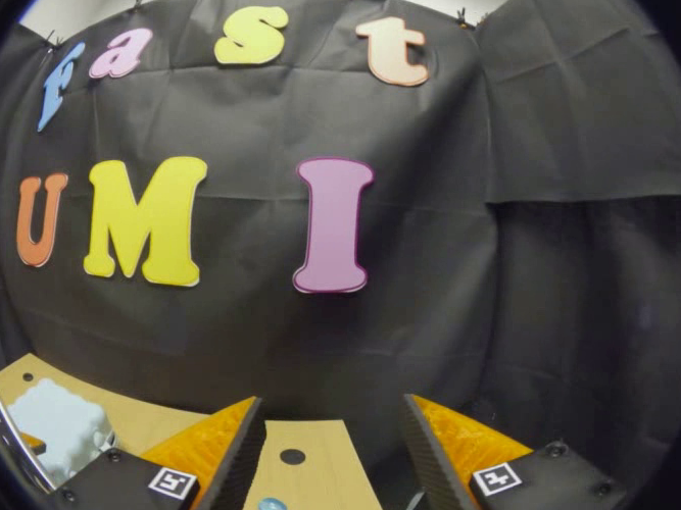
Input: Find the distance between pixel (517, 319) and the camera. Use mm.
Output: 766
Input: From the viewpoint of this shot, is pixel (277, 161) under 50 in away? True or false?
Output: true
